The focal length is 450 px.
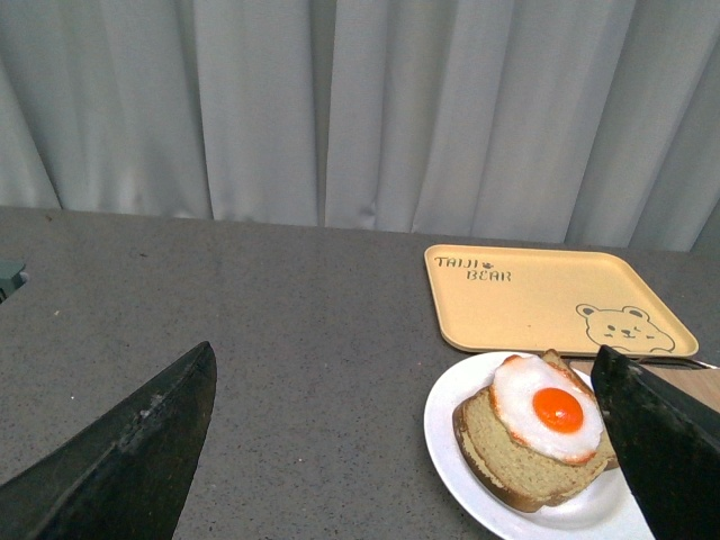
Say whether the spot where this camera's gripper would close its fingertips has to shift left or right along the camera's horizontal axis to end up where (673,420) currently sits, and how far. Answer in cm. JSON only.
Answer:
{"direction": "right", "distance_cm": 4.4}

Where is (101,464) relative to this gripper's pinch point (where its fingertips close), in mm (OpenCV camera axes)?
(-45, 5, -39)

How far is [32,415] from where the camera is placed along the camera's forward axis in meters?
0.408

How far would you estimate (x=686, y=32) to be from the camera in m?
0.575

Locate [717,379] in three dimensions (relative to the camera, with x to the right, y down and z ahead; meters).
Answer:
(0.387, 0.112, 0.481)

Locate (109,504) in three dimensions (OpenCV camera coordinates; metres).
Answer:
(-0.036, 0.033, 0.064)

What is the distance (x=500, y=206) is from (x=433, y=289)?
0.713ft

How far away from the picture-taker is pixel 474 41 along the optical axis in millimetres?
569

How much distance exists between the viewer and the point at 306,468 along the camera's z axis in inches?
14.90

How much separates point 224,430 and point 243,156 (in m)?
0.425

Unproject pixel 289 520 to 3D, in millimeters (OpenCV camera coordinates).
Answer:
(-53, 187, 342)

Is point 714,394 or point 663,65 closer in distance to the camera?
point 714,394

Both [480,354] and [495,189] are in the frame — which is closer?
[480,354]

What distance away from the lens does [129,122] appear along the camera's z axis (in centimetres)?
63.7

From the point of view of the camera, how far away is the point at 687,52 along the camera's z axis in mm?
584

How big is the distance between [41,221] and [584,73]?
33.25 inches

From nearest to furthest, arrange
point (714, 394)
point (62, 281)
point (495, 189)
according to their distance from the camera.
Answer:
point (714, 394), point (62, 281), point (495, 189)

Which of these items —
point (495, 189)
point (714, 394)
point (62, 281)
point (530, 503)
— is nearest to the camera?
point (530, 503)

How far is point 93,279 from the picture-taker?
23.29 inches

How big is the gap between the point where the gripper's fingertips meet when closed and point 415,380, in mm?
382

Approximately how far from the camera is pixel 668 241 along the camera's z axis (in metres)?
0.753

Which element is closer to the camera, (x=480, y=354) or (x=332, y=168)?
(x=480, y=354)

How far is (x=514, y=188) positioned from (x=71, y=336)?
2.073 feet

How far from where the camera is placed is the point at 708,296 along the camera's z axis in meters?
0.640

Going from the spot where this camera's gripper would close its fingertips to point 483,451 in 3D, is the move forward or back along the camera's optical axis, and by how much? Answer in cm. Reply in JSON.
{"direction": "forward", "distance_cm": 26.0}

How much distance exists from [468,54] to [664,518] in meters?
0.604

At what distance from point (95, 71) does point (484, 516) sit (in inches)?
28.29
